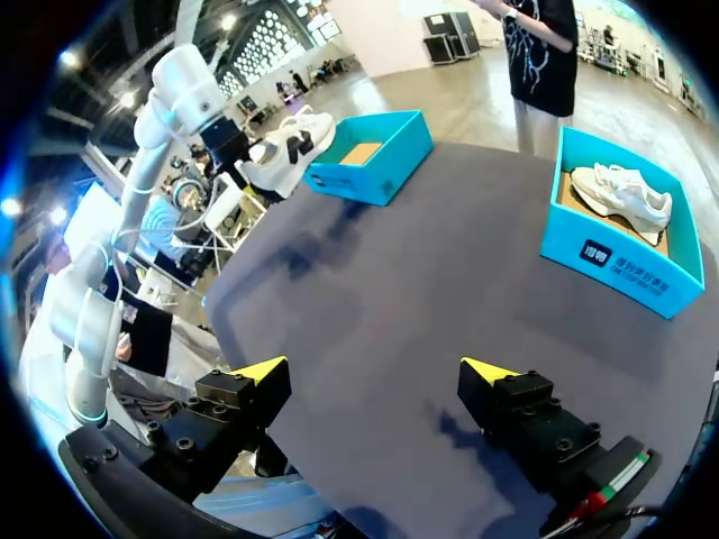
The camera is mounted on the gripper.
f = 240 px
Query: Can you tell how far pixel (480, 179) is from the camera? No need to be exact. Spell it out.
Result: Five hundred thirty-five millimetres
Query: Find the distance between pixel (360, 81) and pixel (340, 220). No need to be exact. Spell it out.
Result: Six thousand three hundred eighty-six millimetres
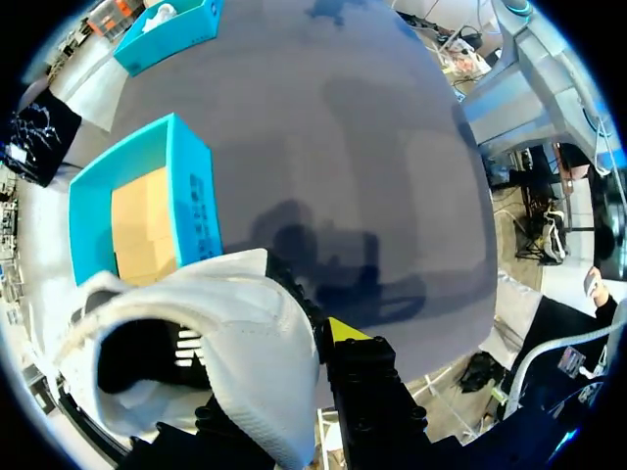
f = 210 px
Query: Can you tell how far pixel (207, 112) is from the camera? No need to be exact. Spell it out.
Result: Three hundred twenty-nine millimetres
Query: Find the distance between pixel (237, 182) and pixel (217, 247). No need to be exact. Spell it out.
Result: One hundred eighteen millimetres
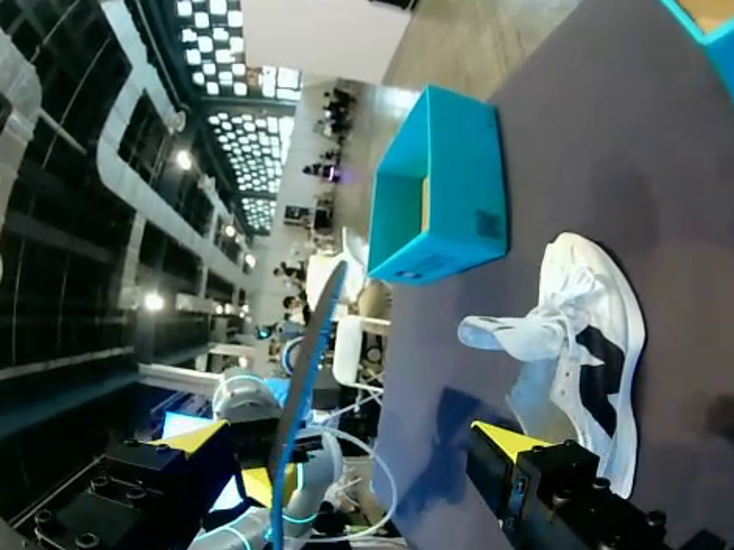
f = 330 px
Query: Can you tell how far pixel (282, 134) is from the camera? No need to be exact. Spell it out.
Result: Seven thousand one hundred three millimetres
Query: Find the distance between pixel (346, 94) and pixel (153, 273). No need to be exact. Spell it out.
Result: Five thousand eight hundred fifty-four millimetres
